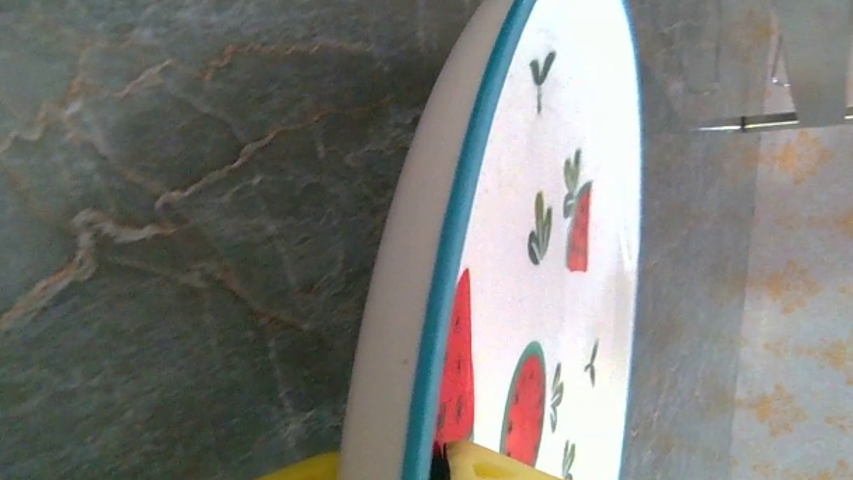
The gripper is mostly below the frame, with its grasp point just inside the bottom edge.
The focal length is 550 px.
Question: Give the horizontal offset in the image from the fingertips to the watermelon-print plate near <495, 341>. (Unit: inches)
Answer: 0.9 in to the right

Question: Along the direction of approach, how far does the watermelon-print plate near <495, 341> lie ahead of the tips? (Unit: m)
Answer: 0.050 m

